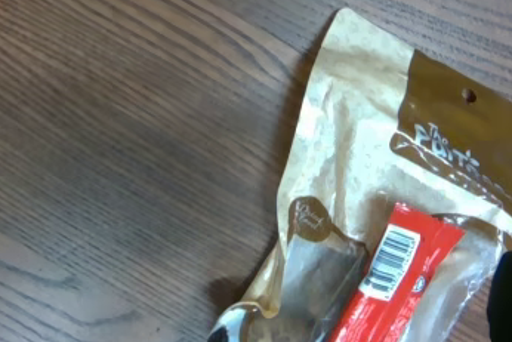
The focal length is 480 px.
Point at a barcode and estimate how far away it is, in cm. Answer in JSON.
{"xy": [400, 242], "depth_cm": 20.3}
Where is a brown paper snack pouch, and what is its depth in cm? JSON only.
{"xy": [412, 138], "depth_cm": 21.2}
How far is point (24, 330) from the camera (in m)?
0.262
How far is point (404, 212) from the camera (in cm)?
20.3
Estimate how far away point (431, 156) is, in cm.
21.2
